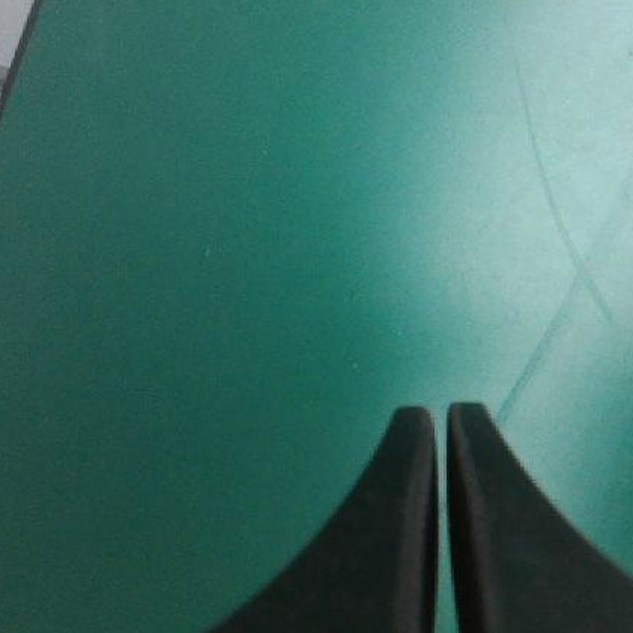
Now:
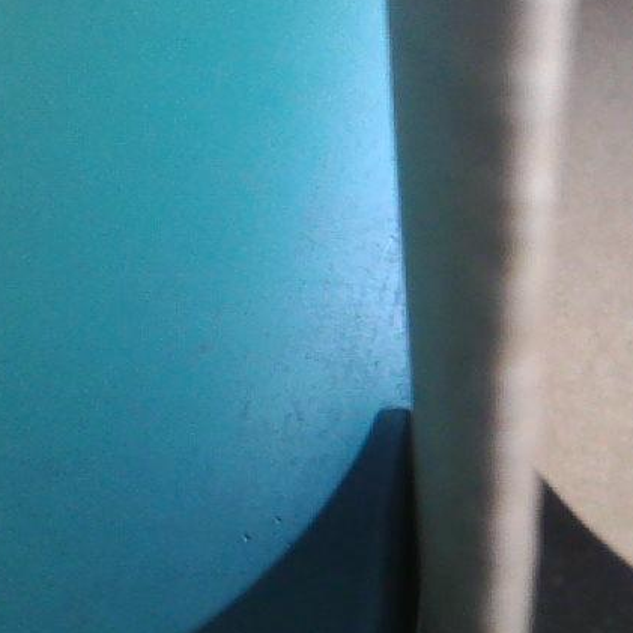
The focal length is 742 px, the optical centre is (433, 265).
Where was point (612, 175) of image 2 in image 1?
out of view
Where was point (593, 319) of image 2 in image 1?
out of view
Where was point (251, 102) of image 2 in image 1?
out of view
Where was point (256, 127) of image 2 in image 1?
out of view
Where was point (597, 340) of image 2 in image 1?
out of view
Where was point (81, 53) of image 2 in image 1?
out of view
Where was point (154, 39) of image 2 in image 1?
out of view
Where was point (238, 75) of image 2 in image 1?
out of view
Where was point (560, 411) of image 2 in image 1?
out of view
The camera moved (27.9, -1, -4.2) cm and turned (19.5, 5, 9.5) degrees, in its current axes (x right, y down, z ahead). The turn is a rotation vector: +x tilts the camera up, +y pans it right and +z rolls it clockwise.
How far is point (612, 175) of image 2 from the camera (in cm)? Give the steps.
Same point in image 1: out of view, so can't triangulate
Depth by eye: about 37.3 cm
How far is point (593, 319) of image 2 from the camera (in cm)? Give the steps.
Same point in image 1: out of view, so can't triangulate
Depth by eye: about 35.2 cm
